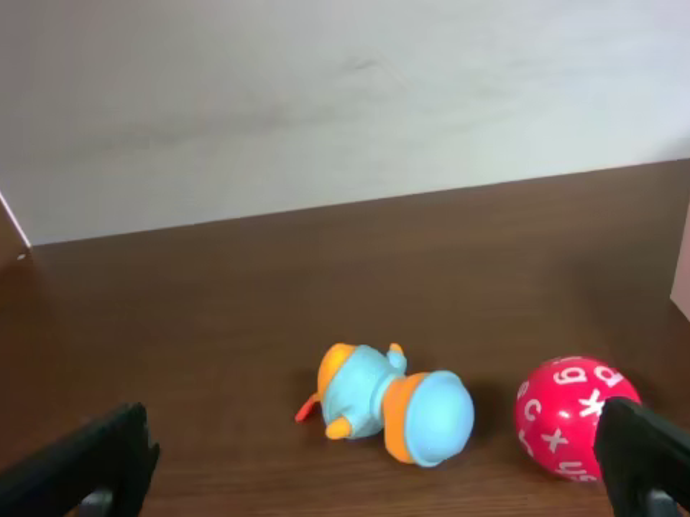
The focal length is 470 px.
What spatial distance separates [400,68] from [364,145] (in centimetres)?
10.2

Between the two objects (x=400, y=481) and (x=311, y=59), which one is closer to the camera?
(x=400, y=481)

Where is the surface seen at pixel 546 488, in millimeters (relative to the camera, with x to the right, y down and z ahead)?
(109, 124, 241)

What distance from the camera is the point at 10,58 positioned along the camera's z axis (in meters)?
0.58

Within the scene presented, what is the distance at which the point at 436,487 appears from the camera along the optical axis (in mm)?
257

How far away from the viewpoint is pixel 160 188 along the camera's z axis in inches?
25.44

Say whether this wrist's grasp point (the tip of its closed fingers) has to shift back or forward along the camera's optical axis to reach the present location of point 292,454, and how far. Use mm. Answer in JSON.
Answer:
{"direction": "forward", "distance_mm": 202}

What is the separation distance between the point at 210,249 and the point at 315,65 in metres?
0.25

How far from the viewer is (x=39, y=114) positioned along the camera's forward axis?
0.61 m

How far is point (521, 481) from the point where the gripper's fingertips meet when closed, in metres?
0.20

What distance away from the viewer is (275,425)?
32.1cm

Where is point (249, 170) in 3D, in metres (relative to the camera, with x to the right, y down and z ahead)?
(-0.123, -0.115, 0.621)

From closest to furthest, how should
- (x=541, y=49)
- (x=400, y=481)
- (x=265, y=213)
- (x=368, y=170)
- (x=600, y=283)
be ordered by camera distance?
(x=400, y=481)
(x=600, y=283)
(x=541, y=49)
(x=368, y=170)
(x=265, y=213)

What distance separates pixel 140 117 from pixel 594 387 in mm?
587

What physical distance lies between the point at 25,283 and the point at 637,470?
0.69m

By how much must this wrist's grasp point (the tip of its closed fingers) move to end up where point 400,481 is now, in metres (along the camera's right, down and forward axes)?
(0.026, 0.094, 0.170)

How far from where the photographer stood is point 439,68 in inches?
21.24

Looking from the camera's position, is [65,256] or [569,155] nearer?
[569,155]

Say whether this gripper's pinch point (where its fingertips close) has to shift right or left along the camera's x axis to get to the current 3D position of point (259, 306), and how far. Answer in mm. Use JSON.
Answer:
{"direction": "left", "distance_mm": 87}

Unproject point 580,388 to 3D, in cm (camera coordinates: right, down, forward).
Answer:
(12.0, 6.6, 22.8)

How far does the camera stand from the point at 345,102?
1.866 feet

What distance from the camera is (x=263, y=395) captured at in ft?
1.14

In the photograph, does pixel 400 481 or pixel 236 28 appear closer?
pixel 400 481

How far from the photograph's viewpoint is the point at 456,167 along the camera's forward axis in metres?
0.59

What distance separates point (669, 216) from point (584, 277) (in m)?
0.14

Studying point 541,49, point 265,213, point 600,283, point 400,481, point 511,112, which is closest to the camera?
point 400,481

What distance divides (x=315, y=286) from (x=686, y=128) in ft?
1.62
